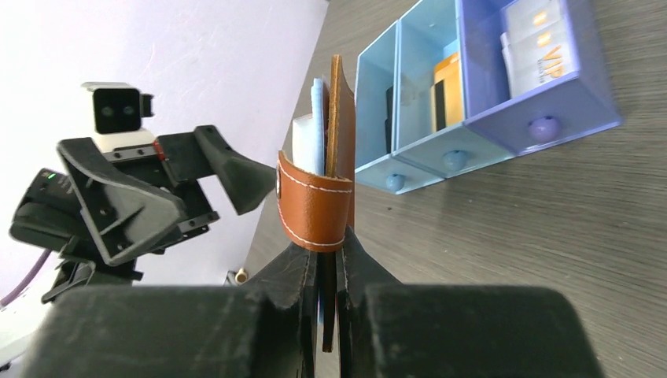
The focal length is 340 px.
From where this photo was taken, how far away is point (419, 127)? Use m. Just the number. 0.337
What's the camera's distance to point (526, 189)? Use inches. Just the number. 10.9
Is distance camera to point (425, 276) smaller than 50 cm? Yes
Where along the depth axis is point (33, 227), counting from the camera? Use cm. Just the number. 30.3
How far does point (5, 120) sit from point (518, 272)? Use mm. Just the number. 807
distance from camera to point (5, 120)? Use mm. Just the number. 585
